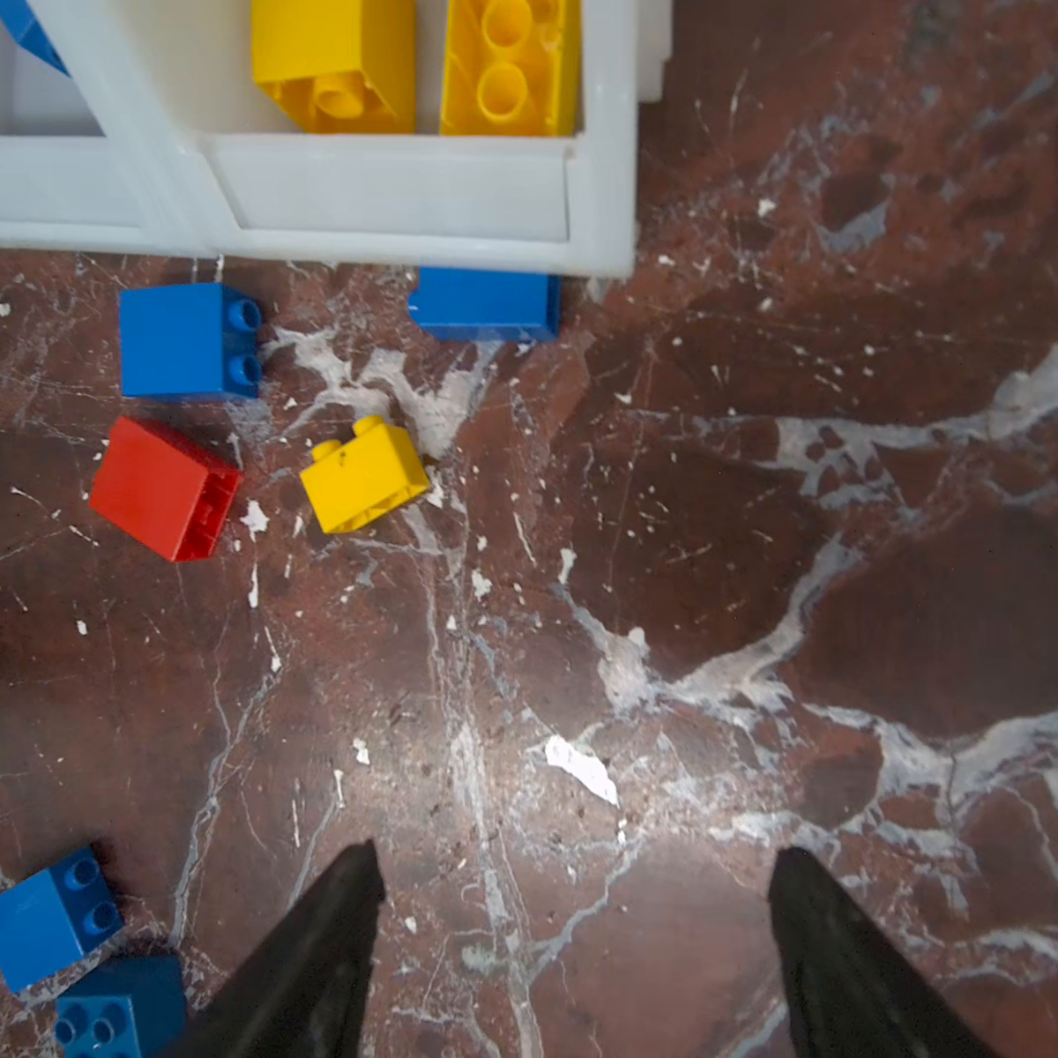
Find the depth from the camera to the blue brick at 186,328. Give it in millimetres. 187 mm.
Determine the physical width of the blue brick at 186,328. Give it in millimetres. 42 mm.
